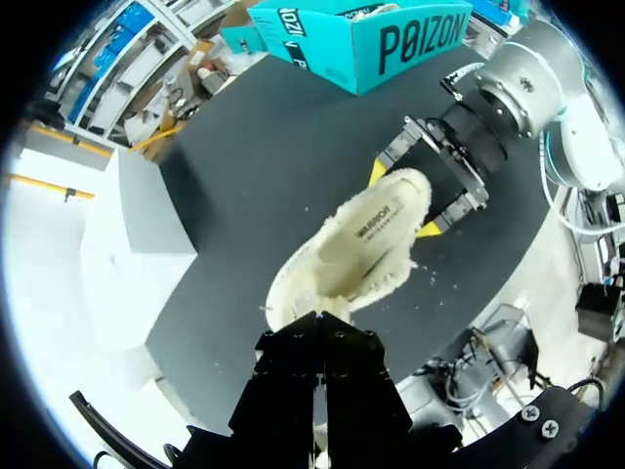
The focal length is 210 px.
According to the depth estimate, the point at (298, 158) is 29.9 cm from the camera.
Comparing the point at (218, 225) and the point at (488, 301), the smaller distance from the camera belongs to the point at (488, 301).
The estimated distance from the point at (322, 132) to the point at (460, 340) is 104.1 cm.
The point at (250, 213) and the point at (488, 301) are 39.7 cm apart.
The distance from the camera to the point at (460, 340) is 73.7 cm.
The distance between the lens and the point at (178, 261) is 28.8 cm.
